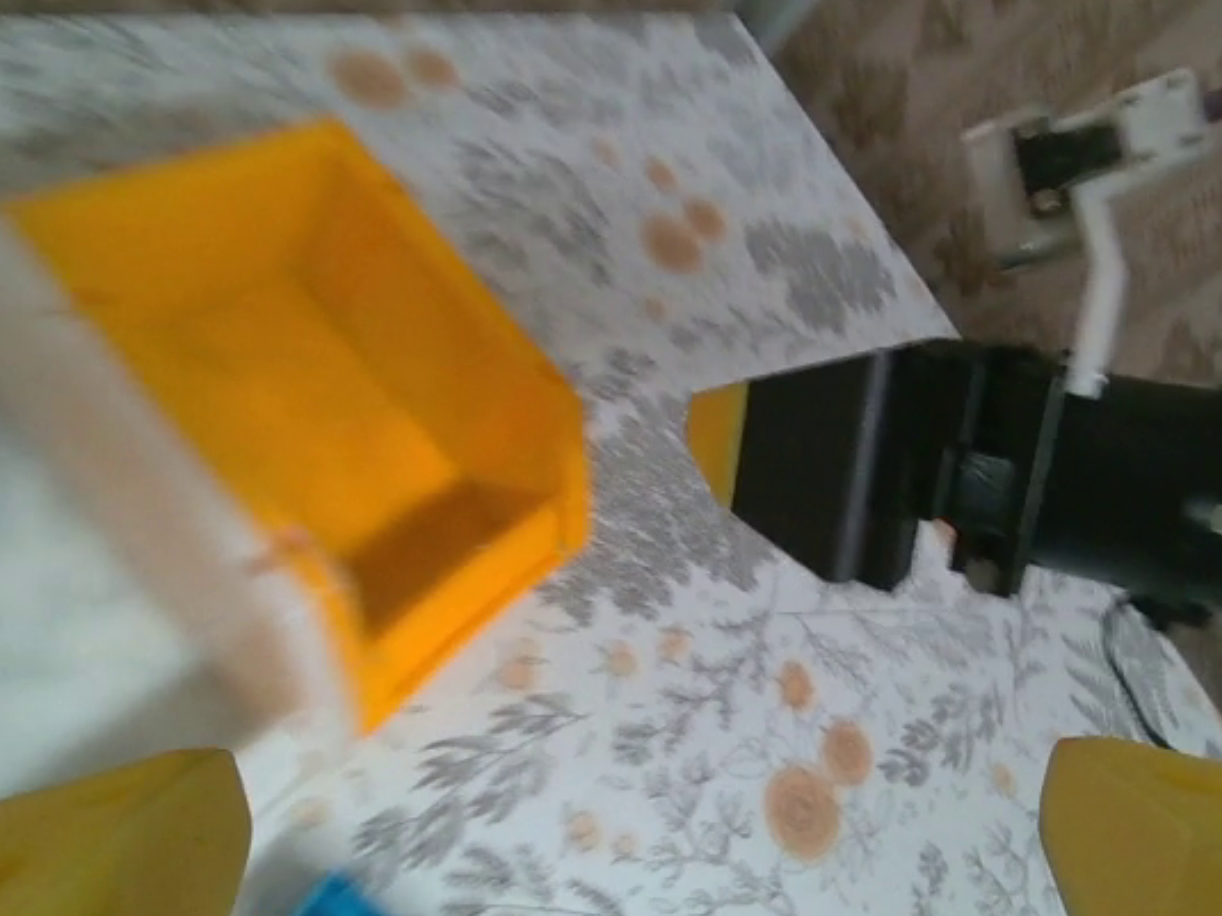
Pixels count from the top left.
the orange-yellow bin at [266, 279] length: 7 inches
